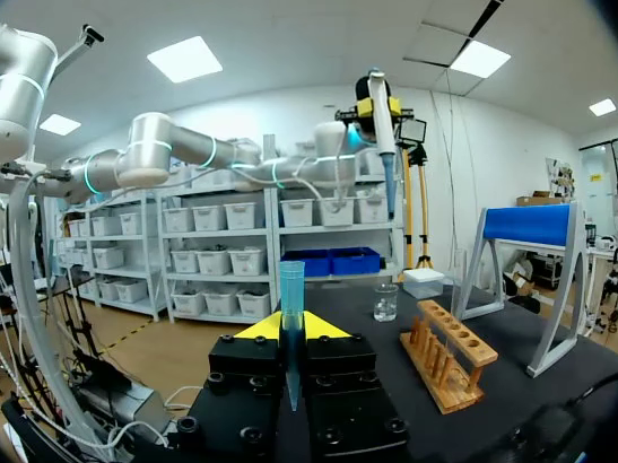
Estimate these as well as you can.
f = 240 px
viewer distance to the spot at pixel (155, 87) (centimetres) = 194.9
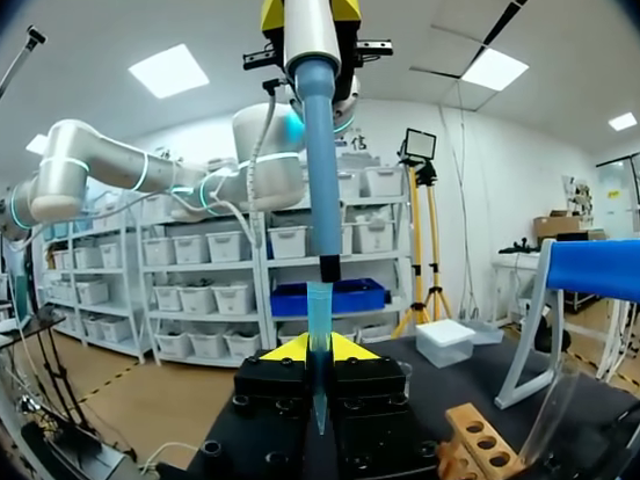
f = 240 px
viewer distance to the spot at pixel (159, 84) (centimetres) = 152.9
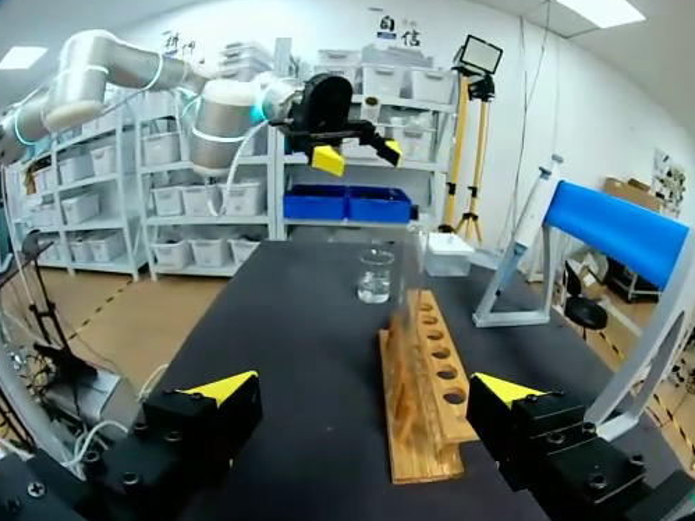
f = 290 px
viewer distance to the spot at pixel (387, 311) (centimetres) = 50.8
